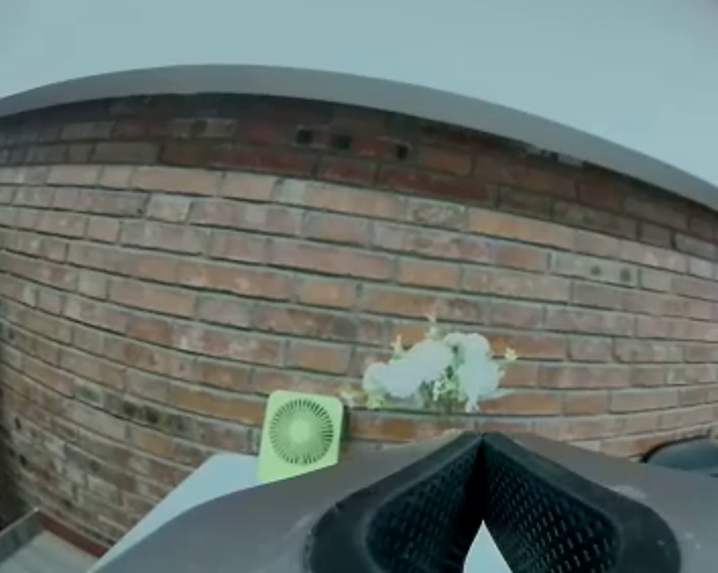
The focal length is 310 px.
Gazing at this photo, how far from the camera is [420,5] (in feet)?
1.447

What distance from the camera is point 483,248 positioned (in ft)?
1.801

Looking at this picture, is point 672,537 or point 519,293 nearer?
point 672,537

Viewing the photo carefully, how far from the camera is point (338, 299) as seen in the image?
57.7 centimetres

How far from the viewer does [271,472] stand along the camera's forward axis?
50.0cm

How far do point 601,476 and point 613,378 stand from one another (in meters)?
0.660

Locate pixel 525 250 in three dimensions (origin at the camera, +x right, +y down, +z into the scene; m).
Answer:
(0.320, -0.072, 0.537)

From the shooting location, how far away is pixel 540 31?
16.15 inches

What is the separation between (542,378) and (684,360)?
42.5 cm

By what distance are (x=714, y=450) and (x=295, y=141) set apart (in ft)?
4.164

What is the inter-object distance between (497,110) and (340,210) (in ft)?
1.088

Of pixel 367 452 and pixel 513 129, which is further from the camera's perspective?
pixel 367 452

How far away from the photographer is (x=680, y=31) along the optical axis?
14.13 inches

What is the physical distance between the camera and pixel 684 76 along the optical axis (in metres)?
0.359

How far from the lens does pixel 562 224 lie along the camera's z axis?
52.9cm

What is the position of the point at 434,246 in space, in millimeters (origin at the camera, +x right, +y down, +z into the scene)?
(136, -75, 561)

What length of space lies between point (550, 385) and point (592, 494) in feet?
1.912

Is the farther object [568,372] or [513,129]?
[568,372]

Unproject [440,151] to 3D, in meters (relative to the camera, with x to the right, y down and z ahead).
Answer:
(0.148, -0.271, 0.569)

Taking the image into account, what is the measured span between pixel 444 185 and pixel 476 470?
1.816 ft

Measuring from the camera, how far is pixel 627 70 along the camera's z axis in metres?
0.383
